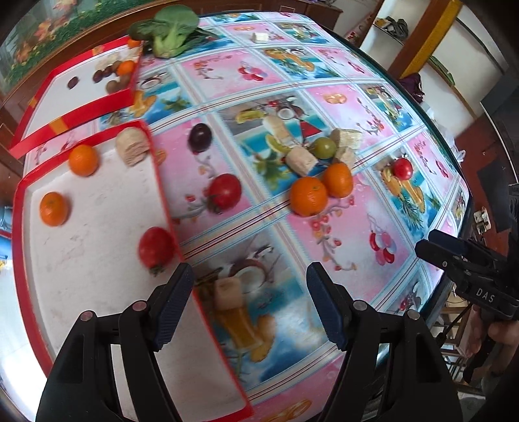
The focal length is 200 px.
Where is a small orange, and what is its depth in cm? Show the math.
Location: (308, 197)
Opposite edges: (303, 177), (312, 215)
Size in pixels = sqrt((312 - 303)^2 + (215 - 177)^2) = 39 px
True size ≈ 3.5 cm
Depth = focal length * true size / size in pixels = 200 * 3.5 / 39 = 17.9 cm
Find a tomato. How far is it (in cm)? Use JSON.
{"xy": [155, 243], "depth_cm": 13.7}
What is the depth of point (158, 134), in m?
0.200
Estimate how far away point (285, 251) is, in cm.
17.7
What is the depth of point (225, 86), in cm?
23.6
